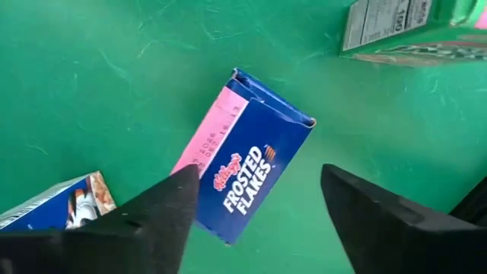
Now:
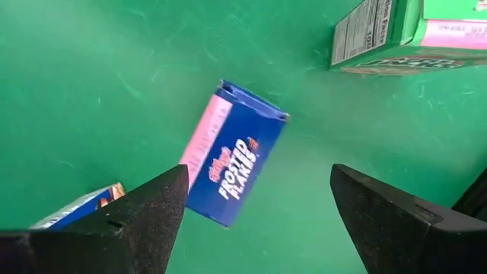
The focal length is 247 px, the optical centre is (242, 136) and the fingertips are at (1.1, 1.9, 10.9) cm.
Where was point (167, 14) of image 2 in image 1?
out of view
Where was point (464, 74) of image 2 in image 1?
[483, 70]
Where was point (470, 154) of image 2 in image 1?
[475, 154]
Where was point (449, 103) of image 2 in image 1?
[462, 101]
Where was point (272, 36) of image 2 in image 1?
[278, 14]
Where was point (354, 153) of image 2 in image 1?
[357, 150]
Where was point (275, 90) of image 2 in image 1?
[279, 76]
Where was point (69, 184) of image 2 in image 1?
[41, 171]
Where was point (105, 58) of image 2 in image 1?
[84, 27]
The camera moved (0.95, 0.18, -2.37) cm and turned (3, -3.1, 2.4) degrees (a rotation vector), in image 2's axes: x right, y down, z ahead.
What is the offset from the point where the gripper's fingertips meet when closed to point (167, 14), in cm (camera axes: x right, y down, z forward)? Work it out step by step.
Match in image 1: out of view, so can't triangulate
Depth ≈ 23.8 cm
Right of the camera = (x - centre x) × depth / focal length = (167 - 242) × 23.8 / 247 = -7.2 cm
Down from the camera = (y - centre y) × depth / focal length = (14 - 136) × 23.8 / 247 = -11.8 cm
Offset = (right, down, depth) - fingertips = (-7.2, -11.8, 23.8) - (1.1, 1.9, 10.9) = (-8.3, -13.7, 12.9) cm
Between the fingers? no
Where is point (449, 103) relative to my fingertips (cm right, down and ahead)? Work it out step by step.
Match in image 1: (462, 101)
Lens distortion: small
Corrected for the turn = (462, 101) rotated by (-3, 3.1, -2.4) degrees = (484, 103)
Parallax in x = 484 - 449 = 35 px
Pixels from centre = 484 - 242 = 242 px
Depth = (focal length × move right - pixels from centre × move ahead) / parallax = (247 × 0.95 - 242 × (-2.37)) / 35 = (234.65 - (-573.54)) / 35 = 808.19 / 35 = 23.1 cm
Right of the camera ≈ 19.6 cm
Down from the camera ≈ -3.1 cm
Offset = (right, down, depth) - fingertips = (19.6, -3.1, 23.1) - (1.1, 1.9, 10.9) = (18.5, -5.0, 12.2) cm
Between the fingers? no
